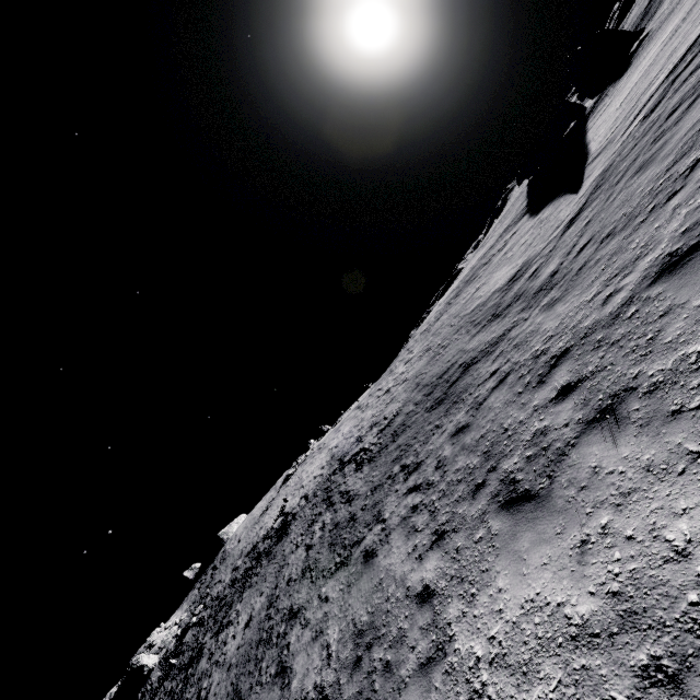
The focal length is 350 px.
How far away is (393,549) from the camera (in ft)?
27.2

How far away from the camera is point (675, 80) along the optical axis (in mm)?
10695

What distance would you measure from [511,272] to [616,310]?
38.4ft

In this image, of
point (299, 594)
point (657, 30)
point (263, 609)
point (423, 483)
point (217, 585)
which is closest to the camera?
point (423, 483)

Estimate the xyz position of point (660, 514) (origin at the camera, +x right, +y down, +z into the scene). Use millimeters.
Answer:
(2668, 1416, 3012)

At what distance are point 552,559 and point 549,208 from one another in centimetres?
1847

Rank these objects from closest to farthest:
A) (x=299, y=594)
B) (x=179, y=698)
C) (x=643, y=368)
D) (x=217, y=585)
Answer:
(x=643, y=368)
(x=299, y=594)
(x=179, y=698)
(x=217, y=585)

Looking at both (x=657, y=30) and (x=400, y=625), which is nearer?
(x=400, y=625)

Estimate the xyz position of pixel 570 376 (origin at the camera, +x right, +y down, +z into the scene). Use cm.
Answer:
(362, 44, 575)

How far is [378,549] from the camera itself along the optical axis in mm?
9094

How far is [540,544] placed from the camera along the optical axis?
13.6ft

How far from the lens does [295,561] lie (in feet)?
52.7

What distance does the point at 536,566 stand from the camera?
4.00m

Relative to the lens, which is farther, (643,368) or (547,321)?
(547,321)

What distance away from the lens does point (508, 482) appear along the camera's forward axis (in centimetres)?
562

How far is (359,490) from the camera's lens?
14.9 metres

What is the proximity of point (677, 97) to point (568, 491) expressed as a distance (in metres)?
11.8

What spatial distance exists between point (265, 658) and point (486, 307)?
52.5 feet

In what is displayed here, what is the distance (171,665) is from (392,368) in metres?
29.7

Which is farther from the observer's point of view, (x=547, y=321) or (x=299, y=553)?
(x=299, y=553)

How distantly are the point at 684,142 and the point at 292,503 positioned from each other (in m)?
31.1

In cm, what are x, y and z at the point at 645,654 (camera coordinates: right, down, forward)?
(208, 214, 246)

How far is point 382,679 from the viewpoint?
5641mm
